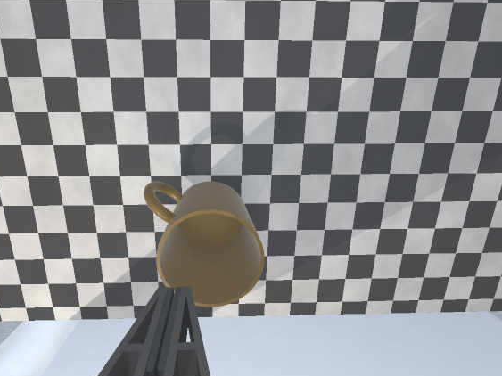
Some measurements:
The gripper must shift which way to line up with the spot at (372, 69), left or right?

Right.

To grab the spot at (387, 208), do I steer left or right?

Right.

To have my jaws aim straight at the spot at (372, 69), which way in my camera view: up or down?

Up.

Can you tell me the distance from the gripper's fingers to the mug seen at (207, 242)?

20.5 cm.

